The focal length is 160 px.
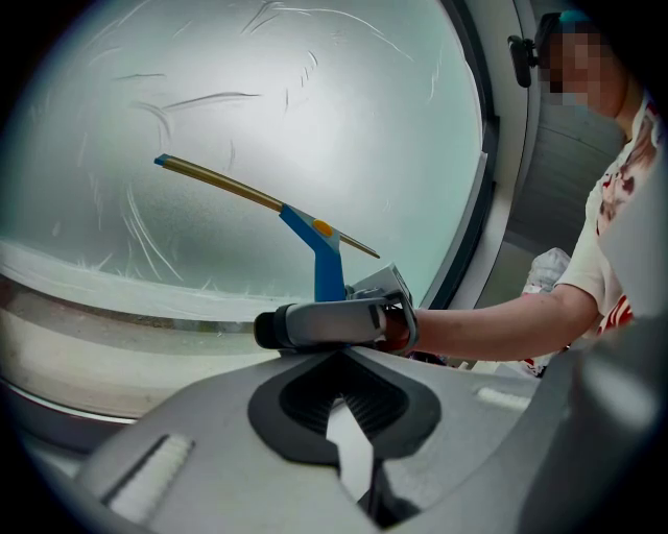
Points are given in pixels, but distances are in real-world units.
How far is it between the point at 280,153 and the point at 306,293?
0.211m

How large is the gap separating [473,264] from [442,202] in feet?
4.634

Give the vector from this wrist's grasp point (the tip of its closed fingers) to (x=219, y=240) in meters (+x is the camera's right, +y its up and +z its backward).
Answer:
(-0.135, 0.085, -0.040)

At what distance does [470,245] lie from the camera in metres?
0.778

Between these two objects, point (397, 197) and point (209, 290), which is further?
point (397, 197)

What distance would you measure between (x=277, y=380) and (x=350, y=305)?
60 millimetres

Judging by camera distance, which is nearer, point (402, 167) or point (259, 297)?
point (259, 297)

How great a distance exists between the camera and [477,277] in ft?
4.318

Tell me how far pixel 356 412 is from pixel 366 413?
0.013 metres

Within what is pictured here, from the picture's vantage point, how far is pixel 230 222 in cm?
15.0

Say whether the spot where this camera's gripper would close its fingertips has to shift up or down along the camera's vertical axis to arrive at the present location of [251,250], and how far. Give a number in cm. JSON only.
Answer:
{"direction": "up", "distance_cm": 7.5}

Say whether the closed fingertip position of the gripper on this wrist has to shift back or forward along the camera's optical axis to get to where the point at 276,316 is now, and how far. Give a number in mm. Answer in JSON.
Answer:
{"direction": "back", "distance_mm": 28}

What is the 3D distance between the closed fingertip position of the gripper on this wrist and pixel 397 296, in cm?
8.1

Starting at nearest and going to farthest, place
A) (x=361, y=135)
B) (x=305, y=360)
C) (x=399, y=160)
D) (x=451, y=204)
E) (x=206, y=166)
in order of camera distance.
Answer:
(x=305, y=360) < (x=206, y=166) < (x=361, y=135) < (x=399, y=160) < (x=451, y=204)

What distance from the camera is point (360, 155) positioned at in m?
0.211

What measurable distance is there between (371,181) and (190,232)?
26.8 cm

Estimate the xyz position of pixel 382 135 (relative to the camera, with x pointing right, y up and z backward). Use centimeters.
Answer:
(8.1, 22.8, -21.5)

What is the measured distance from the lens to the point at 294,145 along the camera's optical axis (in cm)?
15.3

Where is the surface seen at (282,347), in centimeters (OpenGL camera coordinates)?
(-3.0, -4.5, -8.1)

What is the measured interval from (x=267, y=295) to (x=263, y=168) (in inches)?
6.64

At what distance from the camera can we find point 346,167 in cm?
20.6

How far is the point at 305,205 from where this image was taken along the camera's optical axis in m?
0.197

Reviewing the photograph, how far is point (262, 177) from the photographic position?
150mm

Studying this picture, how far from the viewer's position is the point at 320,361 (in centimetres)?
8.2

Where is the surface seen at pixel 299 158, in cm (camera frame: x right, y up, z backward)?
(-4.3, 13.2, -16.3)

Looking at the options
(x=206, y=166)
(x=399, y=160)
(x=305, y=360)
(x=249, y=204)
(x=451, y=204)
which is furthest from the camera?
(x=451, y=204)

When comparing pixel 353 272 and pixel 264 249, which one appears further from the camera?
pixel 353 272
